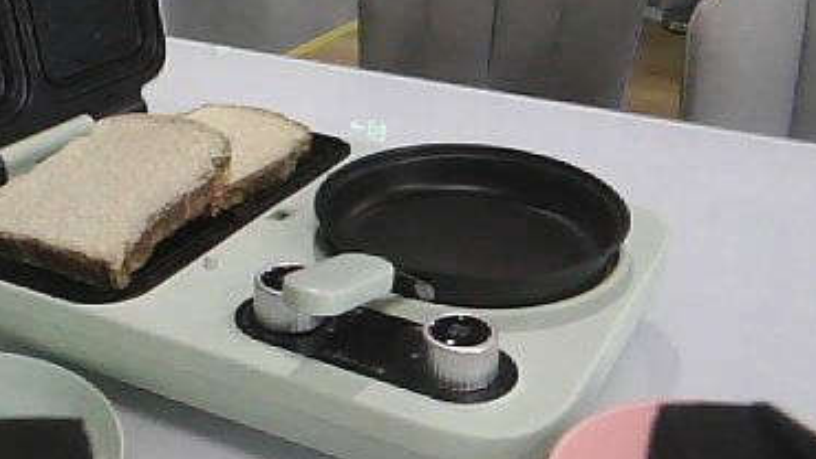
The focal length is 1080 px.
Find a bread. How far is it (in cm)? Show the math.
Pixel: (93, 208)
Edges: (21, 261), (220, 135)
Size in the image = sqrt((220 - 21)^2 + (261 - 135)^2) = 236 px
Actual size: about 13.1 cm
Distance from the camera = focal length * actual size / size in the image = 1080 * 13.1 / 236 = 59.9 cm
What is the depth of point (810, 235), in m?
0.725
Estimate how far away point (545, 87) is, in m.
1.845
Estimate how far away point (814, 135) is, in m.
1.285
